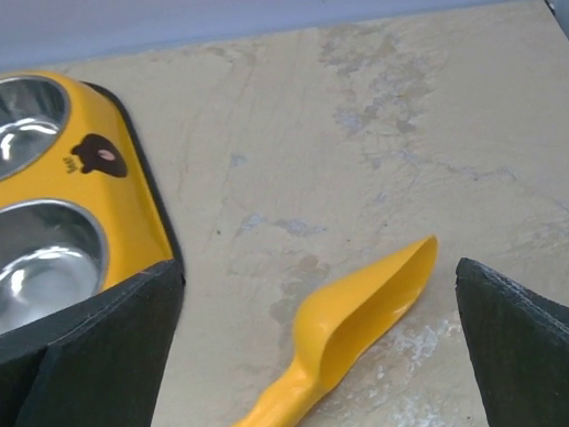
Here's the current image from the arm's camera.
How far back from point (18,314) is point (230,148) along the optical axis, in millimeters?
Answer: 73 millimetres
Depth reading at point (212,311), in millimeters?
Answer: 358 millimetres
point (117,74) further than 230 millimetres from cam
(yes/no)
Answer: yes
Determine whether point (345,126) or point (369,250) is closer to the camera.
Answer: point (369,250)
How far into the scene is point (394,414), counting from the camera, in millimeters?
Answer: 298 millimetres
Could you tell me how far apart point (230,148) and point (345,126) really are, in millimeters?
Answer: 108 millimetres
